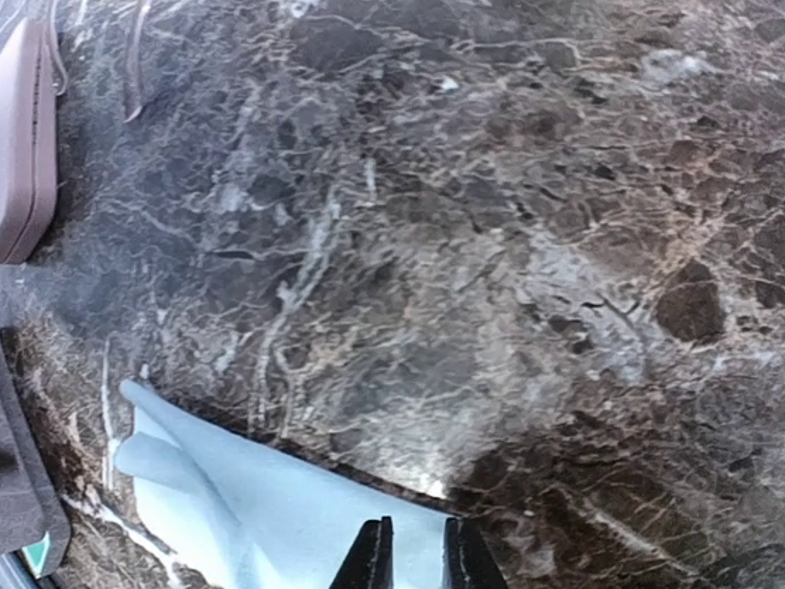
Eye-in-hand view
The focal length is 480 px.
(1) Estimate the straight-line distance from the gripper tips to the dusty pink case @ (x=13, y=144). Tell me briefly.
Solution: My estimate: 267 mm.
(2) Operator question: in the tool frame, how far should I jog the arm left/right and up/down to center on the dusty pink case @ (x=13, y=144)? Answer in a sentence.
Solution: Go 214 mm to the left and 78 mm up.
